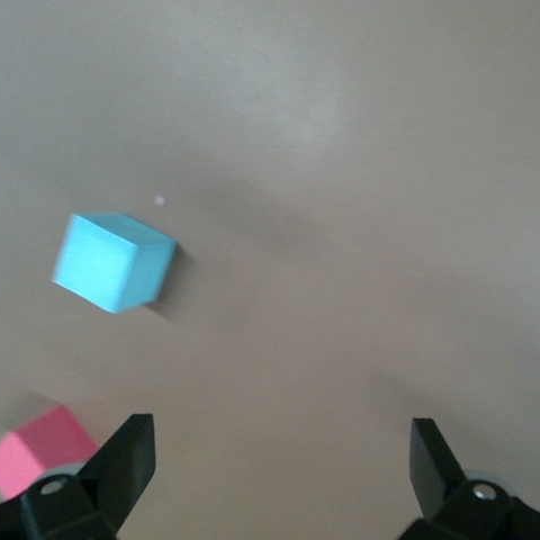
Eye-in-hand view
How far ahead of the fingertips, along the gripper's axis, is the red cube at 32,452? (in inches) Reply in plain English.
The red cube at 32,452: 8.6 in.
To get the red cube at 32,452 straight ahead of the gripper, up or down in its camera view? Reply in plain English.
Direction: down.
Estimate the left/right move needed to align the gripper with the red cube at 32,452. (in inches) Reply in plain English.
Should be 9.6 in to the left.
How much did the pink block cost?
Can't tell from the photo.
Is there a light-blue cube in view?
Yes, there is.
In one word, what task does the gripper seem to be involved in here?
Grasping
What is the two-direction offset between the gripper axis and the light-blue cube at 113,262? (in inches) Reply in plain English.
5.6 in to the left and 2.2 in up to line up with the light-blue cube at 113,262.
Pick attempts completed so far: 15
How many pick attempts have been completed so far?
15 pick attempts have been completed so far.
